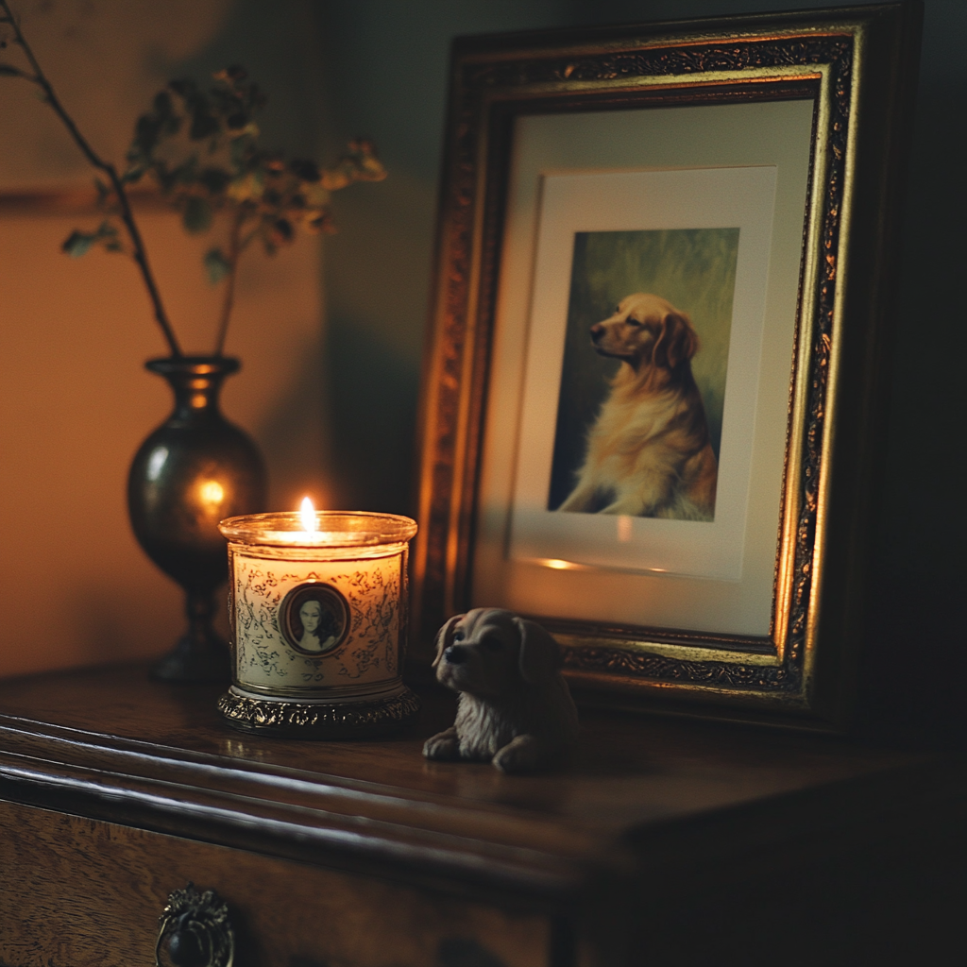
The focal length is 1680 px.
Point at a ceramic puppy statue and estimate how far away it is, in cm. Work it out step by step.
Pixel: (502, 693)
Edges: (474, 608), (532, 771)
Span in pixels = sqrt((532 - 474)^2 + (771 - 608)^2) = 173 px
Actual span: about 7.3 cm
Depth = focal length * actual span / span in pixels = 1680 * 7.3 / 173 = 70.9 cm
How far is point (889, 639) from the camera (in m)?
0.834
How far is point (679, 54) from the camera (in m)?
0.807
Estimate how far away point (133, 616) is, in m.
0.960
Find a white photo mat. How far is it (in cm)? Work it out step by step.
Pixel: (757, 363)
Edges: (614, 621), (676, 108)
Span in pixels = sqrt((676 - 614)^2 + (621 - 108)^2) = 517 px
Actual span: about 25.0 cm
Depth = focal length * actual span / span in pixels = 1680 * 25.0 / 517 = 81.2 cm
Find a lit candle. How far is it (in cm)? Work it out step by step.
Pixel: (317, 622)
Edges: (308, 499), (317, 735)
Span in pixels = sqrt((317 - 308)^2 + (735 - 499)^2) = 236 px
Actual span: about 10.5 cm
Depth = focal length * actual span / span in pixels = 1680 * 10.5 / 236 = 74.7 cm
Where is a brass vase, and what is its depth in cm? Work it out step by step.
Pixel: (195, 504)
Edges: (192, 681), (195, 356)
Span in pixels = sqrt((195 - 192)^2 + (681 - 356)^2) = 325 px
Actual span: about 16.5 cm
Depth = focal length * actual span / span in pixels = 1680 * 16.5 / 325 = 85.3 cm
